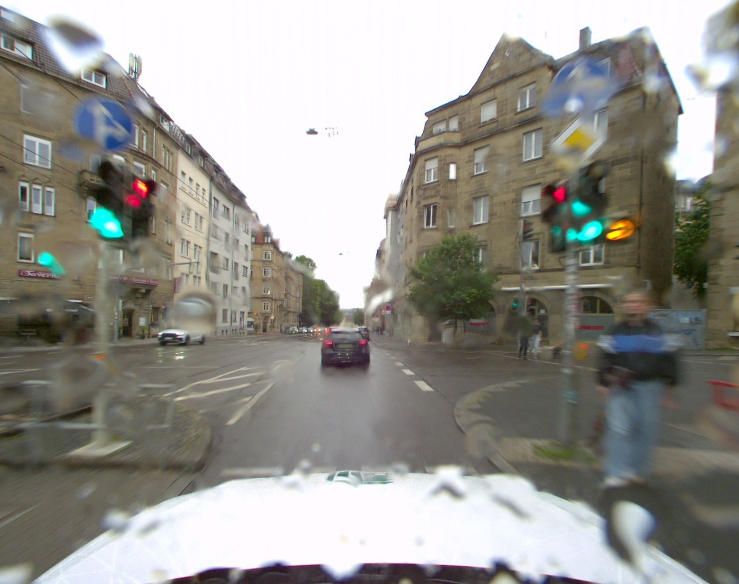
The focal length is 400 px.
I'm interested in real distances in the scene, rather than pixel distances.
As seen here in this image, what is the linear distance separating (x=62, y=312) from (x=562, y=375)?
30.0 meters

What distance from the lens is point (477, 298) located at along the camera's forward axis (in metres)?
23.3

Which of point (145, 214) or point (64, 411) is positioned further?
point (64, 411)

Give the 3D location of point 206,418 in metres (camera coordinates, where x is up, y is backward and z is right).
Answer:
(-1.85, -5.63, -2.40)

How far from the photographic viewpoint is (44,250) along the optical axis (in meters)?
27.9

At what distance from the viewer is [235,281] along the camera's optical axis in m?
58.4

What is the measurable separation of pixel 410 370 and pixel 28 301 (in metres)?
29.1

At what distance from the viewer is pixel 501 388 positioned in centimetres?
833

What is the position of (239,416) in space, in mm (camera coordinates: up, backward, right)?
(-2011, -6250, -2125)

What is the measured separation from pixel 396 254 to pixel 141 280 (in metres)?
27.9

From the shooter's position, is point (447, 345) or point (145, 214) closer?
point (145, 214)

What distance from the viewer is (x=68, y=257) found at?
94.1ft

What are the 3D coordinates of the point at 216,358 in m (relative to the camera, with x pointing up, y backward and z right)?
(-2.95, -17.24, -6.82)

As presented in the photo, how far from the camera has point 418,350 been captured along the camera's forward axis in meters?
23.3

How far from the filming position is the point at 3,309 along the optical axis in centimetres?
2273

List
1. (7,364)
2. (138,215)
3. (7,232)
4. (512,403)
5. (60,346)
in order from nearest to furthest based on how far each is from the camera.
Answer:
(138,215), (512,403), (7,364), (60,346), (7,232)

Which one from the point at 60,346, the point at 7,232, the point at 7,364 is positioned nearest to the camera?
the point at 7,364

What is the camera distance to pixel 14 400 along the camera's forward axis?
7350mm

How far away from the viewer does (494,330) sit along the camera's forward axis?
1083 inches

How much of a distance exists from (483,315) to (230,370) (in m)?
15.2

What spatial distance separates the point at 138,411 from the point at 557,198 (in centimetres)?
669

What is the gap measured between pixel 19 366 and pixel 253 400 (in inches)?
445

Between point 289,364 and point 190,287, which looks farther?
point 190,287
